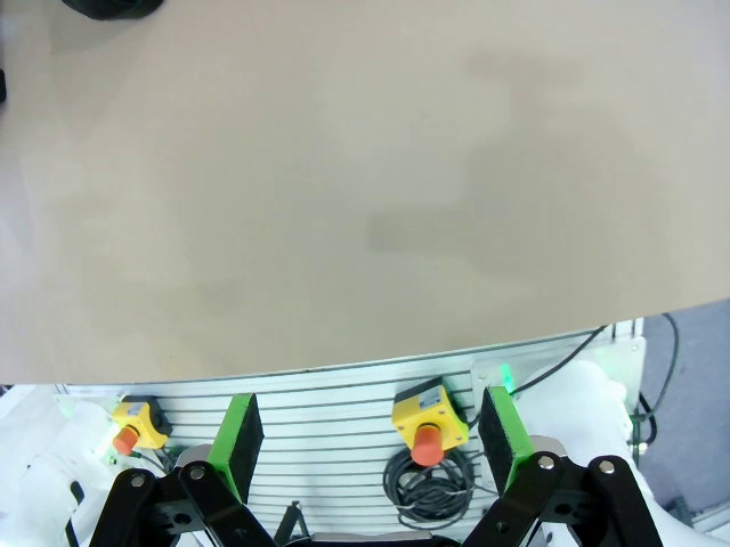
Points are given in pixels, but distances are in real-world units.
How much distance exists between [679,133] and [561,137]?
0.108 m

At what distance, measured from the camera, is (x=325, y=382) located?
557 mm

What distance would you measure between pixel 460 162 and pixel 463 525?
25.01 inches

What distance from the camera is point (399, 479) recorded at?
0.580 meters

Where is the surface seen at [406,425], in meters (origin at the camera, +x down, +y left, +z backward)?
(0.178, -0.053, -0.489)

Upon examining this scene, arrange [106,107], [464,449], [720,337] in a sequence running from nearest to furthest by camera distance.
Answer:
[106,107] < [464,449] < [720,337]

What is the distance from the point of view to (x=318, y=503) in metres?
0.679

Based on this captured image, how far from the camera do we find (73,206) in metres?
0.341

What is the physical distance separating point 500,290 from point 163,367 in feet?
1.137

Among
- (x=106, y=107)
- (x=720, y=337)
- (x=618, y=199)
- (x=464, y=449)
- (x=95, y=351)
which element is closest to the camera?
(x=618, y=199)

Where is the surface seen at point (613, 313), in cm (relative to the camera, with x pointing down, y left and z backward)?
(2.8, -21.5, -31.2)

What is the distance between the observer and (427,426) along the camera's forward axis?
48.0 cm

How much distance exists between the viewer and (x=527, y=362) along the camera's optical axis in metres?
0.488

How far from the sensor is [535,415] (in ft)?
1.454

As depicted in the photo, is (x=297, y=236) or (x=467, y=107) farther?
(x=297, y=236)

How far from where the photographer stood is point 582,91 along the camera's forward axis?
9.72 inches

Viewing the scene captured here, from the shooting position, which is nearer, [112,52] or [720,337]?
[112,52]

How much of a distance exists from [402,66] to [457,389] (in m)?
0.405

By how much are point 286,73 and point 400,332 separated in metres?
0.225

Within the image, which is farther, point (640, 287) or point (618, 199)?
point (640, 287)

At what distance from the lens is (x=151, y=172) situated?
0.317 metres

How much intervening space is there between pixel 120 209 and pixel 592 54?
415mm

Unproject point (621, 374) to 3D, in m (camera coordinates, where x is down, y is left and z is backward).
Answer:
(0.124, -0.343, -0.468)
